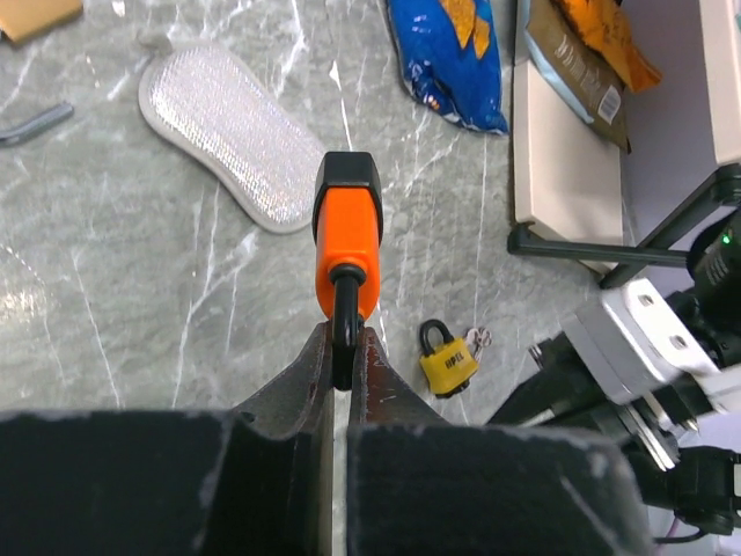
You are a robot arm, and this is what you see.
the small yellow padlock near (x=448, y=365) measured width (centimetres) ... 4.6
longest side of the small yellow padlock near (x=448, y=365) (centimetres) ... 7.1
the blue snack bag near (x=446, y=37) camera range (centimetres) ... 45.8
